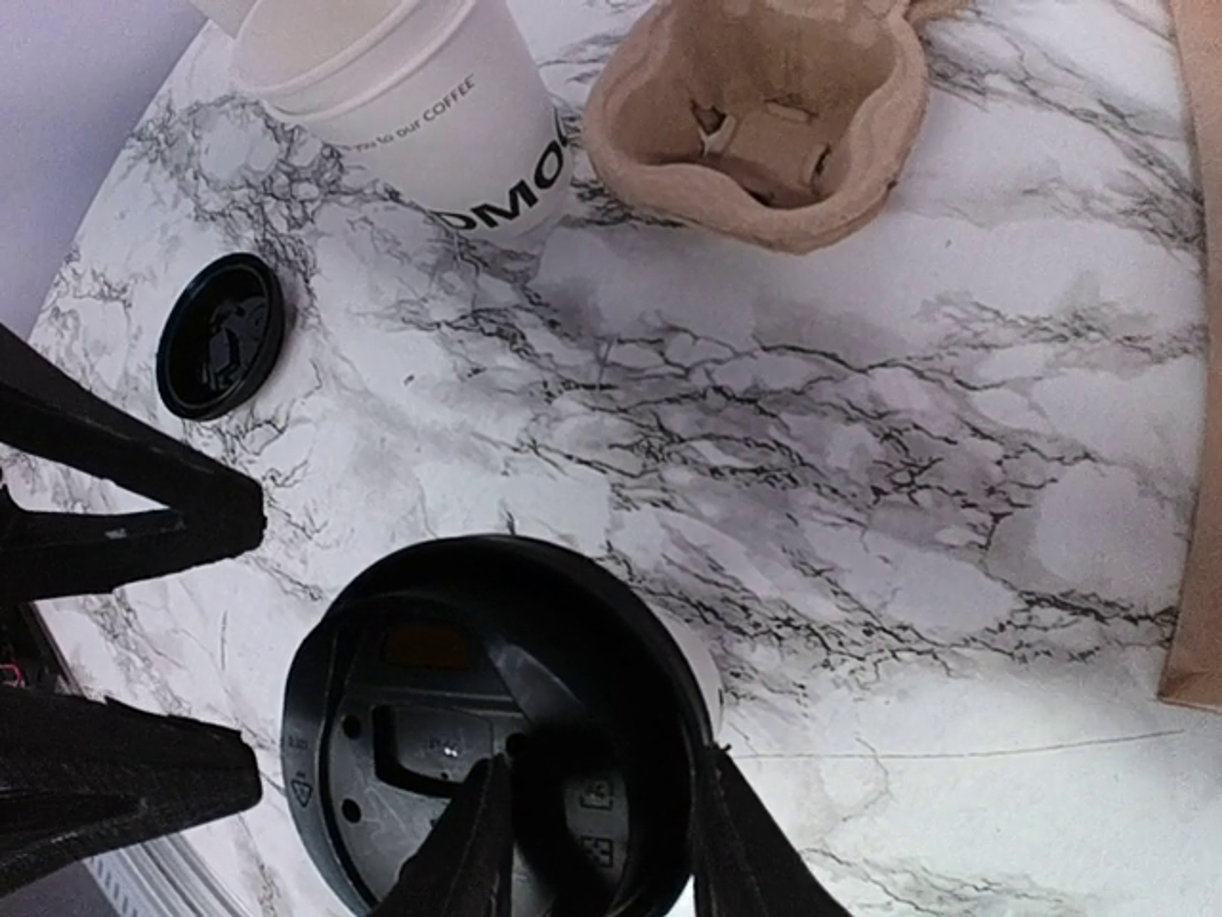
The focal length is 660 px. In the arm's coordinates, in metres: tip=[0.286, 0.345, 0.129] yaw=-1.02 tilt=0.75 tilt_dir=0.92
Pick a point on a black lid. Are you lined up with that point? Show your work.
Black lid: at (222, 335)
Going straight down, the gripper lands at: (602, 787)
Offset right in the image ~ -0.244 m
Offset up in the image ~ 0.163 m
Image right, in the arm's axes = (cos(yaw), sin(yaw)) = (cos(-1.02), sin(-1.02)) = (0.523, -0.852)
Image up, in the arm's axes = (-sin(yaw), cos(yaw)) = (0.852, 0.523)
Move = offset right * image right + offset up * image up = -0.244 * (0.523, -0.852) + 0.163 * (0.852, 0.523) = (0.011, 0.293) m
Goal = tip + move = (0.286, 0.345) + (0.011, 0.293) = (0.297, 0.638) m
Distance to move = sqrt(0.011**2 + 0.293**2) = 0.293 m
Lined up (within 0.02 m)? 0.293 >= 0.02, so no
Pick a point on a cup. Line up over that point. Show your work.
Cup: at (426, 90)
Going straight down, the gripper lands at: (602, 787)
Offset right in the image ~ -0.057 m
Offset up in the image ~ 0.170 m
Image right, in the arm's axes = (cos(yaw), sin(yaw)) = (cos(-1.02), sin(-1.02)) = (0.523, -0.852)
Image up, in the arm's axes = (-sin(yaw), cos(yaw)) = (0.852, 0.523)
Move = offset right * image right + offset up * image up = -0.057 * (0.523, -0.852) + 0.170 * (0.852, 0.523) = (0.115, 0.137) m
Goal = tip + move = (0.286, 0.345) + (0.115, 0.137) = (0.401, 0.482) m
Distance to move = sqrt(0.115**2 + 0.137**2) = 0.179 m
Lined up before the move (within 0.02 m)? 0.179 >= 0.02, so no
